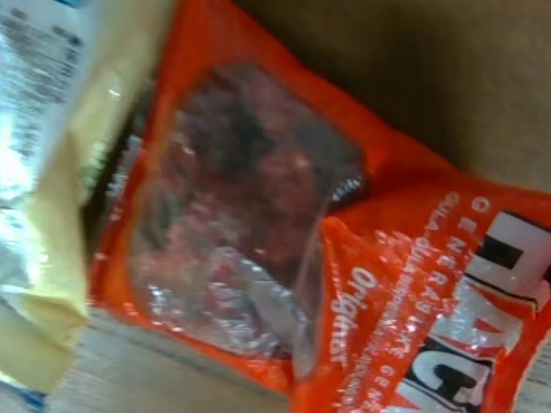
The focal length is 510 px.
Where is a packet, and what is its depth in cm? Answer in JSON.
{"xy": [357, 272], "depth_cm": 12.2}
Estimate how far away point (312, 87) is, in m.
0.130
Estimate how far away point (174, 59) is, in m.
0.136
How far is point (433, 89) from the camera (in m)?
0.141
